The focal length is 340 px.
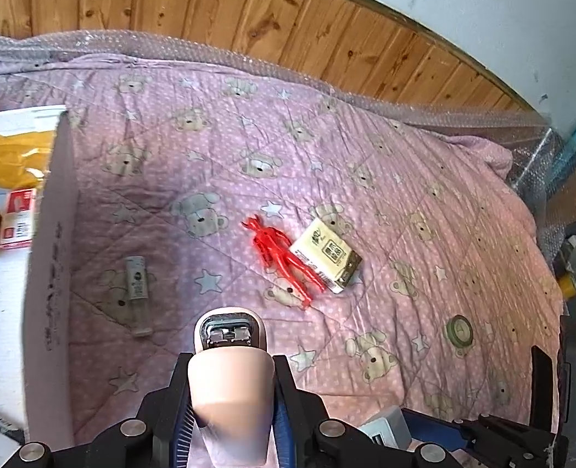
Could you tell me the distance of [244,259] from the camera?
1.188 feet

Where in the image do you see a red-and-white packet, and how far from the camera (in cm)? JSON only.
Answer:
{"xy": [19, 226], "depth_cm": 26.2}

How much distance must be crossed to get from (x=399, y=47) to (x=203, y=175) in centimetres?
48.1

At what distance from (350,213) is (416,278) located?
0.430 ft

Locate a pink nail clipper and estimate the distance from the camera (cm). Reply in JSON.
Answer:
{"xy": [229, 399], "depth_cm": 8.2}

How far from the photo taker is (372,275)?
16.54 inches

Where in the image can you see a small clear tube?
[137, 289]

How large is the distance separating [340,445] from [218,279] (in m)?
0.28

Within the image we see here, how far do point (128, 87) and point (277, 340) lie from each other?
0.44 m

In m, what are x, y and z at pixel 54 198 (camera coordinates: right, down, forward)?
(-0.174, -0.032, 0.211)

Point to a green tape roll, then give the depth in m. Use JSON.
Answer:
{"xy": [460, 330], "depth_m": 0.435}

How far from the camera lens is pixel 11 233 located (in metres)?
0.26

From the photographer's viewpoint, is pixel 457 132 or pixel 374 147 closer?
pixel 374 147

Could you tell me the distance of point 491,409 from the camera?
38.2 centimetres

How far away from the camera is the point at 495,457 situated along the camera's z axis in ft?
0.47

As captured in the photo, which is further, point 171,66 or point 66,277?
point 171,66

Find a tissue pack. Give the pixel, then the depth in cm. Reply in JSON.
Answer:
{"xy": [328, 256], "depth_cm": 37.6}

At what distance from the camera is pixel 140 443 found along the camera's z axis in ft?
0.21

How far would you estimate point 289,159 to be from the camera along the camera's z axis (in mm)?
484

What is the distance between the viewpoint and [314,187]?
46.7cm

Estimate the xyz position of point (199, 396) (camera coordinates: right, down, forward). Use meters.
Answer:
(-0.024, 0.046, 0.086)

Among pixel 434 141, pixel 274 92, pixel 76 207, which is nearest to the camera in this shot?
pixel 76 207

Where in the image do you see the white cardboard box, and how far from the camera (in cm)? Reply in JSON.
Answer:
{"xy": [51, 256], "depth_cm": 20.1}
